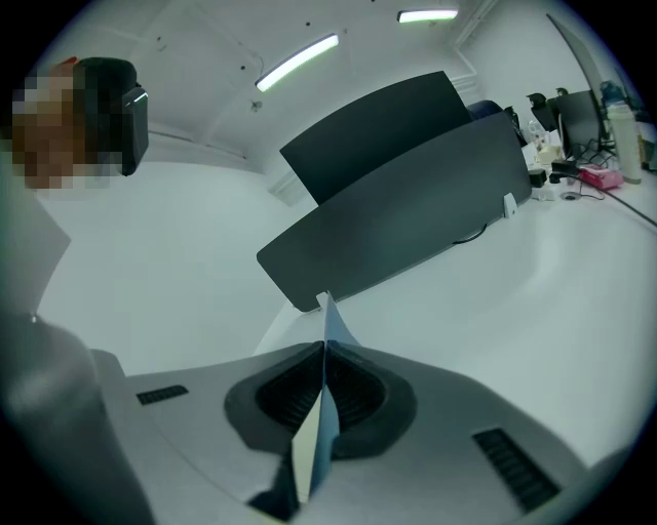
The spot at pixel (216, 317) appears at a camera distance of 0.92 m.
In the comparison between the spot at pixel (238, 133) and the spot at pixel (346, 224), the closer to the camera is the spot at pixel (346, 224).
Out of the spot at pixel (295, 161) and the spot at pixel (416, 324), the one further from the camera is the spot at pixel (295, 161).
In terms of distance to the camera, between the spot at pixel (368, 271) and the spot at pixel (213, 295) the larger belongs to the spot at pixel (213, 295).
